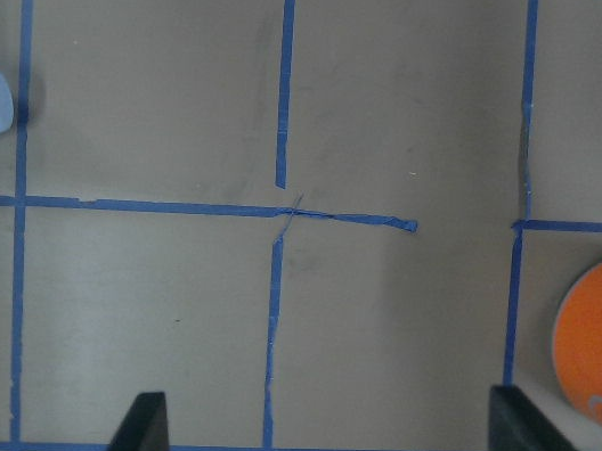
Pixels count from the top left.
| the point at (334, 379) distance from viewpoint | 20.8 inches. |
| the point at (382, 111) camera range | 20.1 inches. |
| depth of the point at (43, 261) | 19.5 inches. |
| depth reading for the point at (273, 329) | 20.5 inches. |
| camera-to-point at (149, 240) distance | 19.8 inches. |
